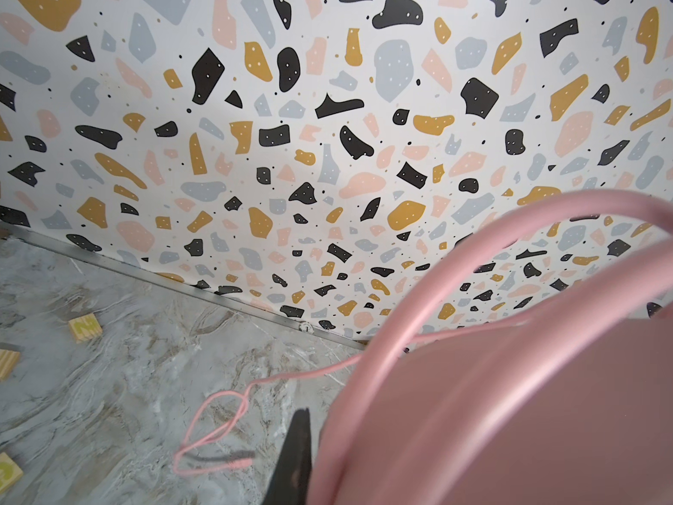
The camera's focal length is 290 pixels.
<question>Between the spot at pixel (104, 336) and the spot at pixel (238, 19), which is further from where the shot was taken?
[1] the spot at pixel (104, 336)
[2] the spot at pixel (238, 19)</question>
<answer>[1]</answer>
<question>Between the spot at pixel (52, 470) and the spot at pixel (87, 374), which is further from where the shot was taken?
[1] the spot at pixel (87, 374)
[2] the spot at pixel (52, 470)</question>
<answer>[1]</answer>
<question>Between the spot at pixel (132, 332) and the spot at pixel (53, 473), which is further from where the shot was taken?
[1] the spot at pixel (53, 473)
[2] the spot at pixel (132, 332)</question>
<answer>[2]</answer>
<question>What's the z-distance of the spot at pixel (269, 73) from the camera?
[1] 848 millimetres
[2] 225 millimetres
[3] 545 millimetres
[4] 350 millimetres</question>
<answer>[4]</answer>
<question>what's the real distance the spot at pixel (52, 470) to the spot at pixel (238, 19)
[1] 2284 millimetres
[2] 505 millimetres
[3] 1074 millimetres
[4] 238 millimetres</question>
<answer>[2]</answer>
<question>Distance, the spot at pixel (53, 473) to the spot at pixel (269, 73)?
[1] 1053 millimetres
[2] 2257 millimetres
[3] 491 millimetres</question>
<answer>[3]</answer>
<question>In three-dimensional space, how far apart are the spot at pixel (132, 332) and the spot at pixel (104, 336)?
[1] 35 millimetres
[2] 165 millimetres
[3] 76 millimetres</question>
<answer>[1]</answer>
